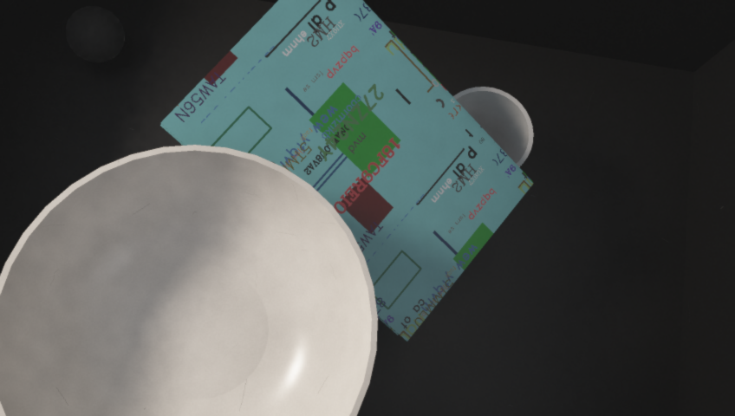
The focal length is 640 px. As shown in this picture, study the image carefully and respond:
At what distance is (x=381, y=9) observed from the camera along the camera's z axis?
1.701 ft

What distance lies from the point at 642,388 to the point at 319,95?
1.070ft

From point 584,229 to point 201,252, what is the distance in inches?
11.83

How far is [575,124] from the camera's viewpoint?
1.705 ft

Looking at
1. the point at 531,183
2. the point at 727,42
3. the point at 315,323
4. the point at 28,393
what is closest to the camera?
the point at 28,393

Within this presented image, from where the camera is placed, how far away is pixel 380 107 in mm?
373

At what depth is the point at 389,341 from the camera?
0.48m

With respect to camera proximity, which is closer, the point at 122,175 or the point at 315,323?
the point at 122,175

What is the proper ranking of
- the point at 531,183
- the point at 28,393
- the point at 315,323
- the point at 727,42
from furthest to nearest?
the point at 727,42 → the point at 531,183 → the point at 315,323 → the point at 28,393

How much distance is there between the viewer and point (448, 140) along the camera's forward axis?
1.273 feet

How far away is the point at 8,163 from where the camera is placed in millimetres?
497

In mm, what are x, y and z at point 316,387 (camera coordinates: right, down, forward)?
(-27, 94, 333)

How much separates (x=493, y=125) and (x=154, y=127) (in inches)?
10.50

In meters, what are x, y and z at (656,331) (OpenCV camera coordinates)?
(0.220, 0.094, 0.484)

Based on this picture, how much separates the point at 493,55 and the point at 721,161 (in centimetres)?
19.2

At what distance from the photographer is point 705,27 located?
469 mm

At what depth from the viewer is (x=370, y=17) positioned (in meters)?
0.37

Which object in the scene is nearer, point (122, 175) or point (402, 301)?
point (122, 175)

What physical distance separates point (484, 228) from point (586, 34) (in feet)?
0.69

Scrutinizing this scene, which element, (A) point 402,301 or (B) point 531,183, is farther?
(B) point 531,183

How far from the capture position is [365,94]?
37.0cm

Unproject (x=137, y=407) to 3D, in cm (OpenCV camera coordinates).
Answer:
(-12.0, 10.4, 33.2)

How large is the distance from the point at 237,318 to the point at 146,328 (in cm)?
4.9
